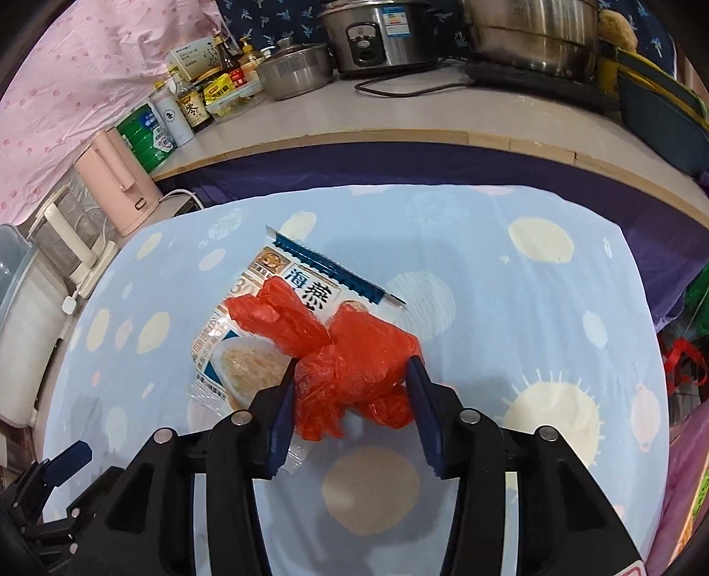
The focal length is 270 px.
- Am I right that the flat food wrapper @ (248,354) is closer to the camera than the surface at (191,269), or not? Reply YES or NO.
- YES
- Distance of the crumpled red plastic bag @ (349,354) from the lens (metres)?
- 0.111 m
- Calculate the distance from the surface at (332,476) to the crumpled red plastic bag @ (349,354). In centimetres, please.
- 6.6 cm
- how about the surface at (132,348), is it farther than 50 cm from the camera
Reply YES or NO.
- NO
